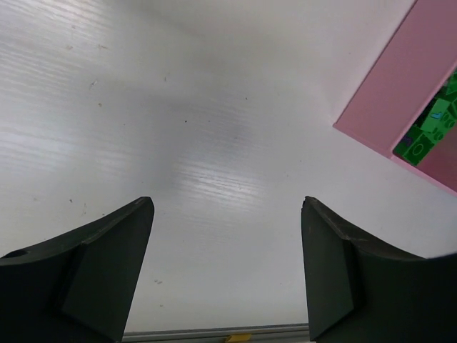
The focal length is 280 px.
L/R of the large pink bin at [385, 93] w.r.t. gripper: Right
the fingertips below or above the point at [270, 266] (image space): Above
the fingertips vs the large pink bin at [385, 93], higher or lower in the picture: Lower
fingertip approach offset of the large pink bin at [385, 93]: 12.4 cm
